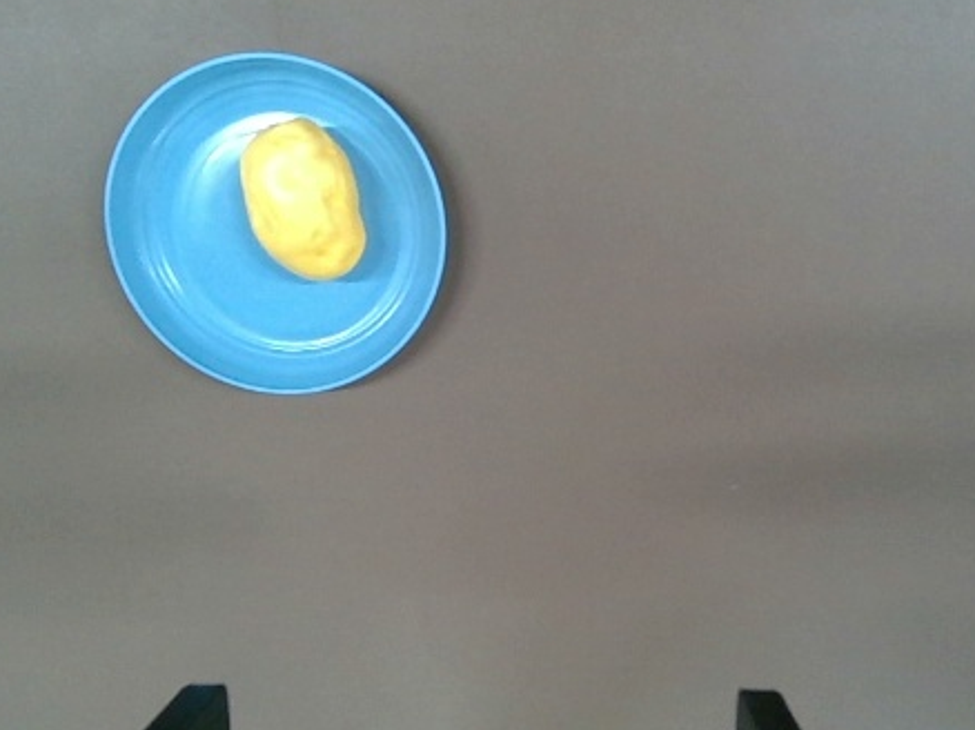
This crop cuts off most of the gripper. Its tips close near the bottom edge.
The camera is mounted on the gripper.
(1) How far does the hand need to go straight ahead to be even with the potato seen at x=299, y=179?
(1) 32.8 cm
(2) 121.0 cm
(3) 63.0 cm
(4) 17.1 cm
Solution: 1
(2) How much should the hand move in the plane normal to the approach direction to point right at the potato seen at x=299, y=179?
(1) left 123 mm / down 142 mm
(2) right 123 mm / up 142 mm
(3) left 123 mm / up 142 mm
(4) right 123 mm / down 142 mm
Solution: 3
